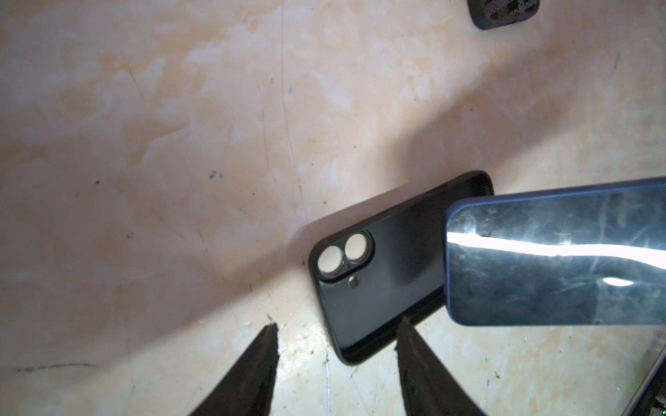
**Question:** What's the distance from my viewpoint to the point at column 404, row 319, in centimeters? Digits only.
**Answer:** 15.7

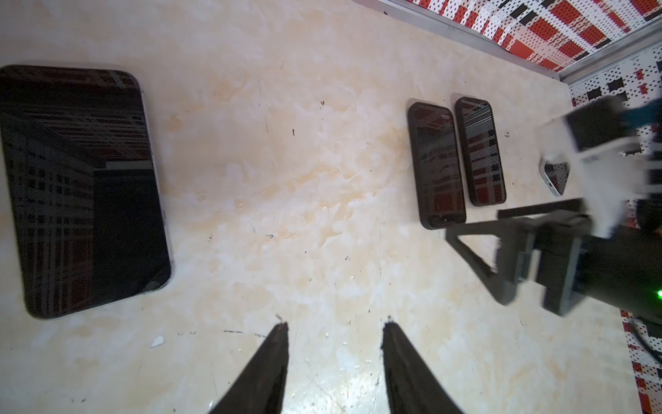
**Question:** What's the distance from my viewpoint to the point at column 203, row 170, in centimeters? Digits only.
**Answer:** 18.7

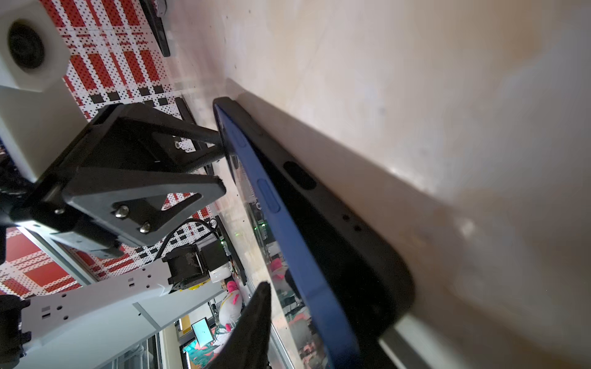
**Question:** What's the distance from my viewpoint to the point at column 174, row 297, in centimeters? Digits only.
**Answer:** 95.6

